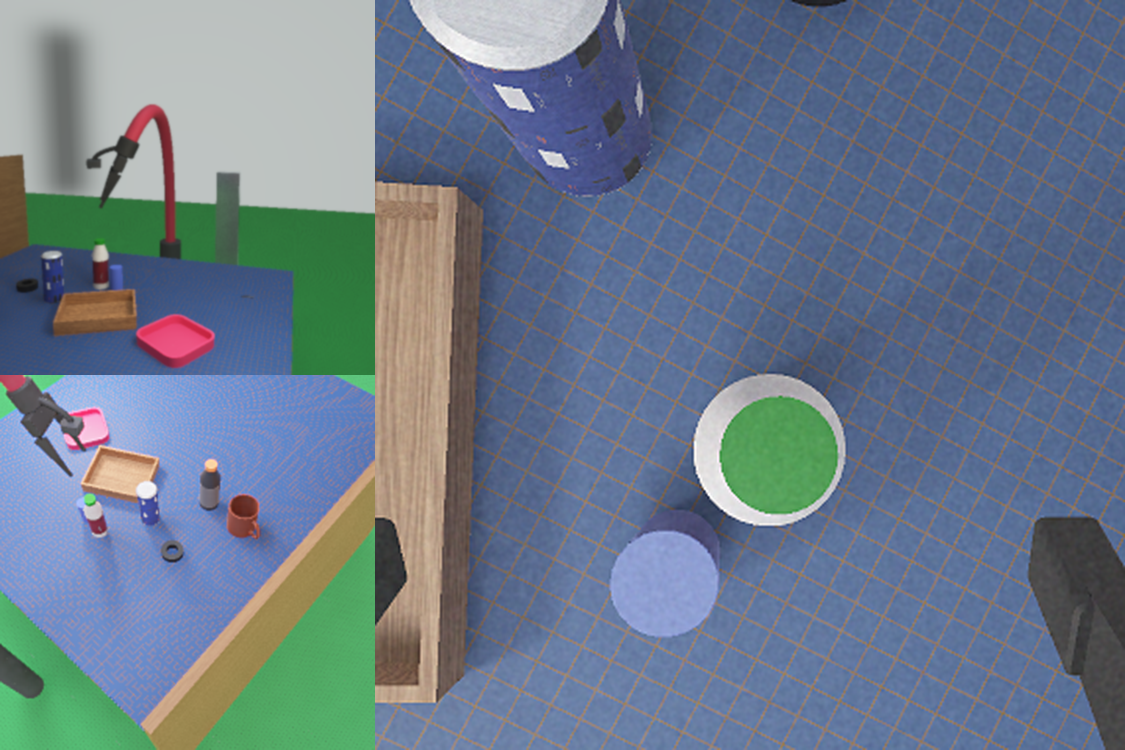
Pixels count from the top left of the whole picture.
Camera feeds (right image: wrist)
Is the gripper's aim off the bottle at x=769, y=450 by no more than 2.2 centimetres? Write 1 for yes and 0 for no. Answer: 0
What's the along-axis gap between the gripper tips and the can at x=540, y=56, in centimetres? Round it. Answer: 16 centimetres
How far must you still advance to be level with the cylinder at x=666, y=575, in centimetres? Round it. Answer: 15 centimetres
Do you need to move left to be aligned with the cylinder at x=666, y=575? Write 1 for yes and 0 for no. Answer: 1
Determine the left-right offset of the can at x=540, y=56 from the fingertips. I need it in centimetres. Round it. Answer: Left 6 centimetres
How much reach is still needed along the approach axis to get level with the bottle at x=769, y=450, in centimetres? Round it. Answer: 11 centimetres
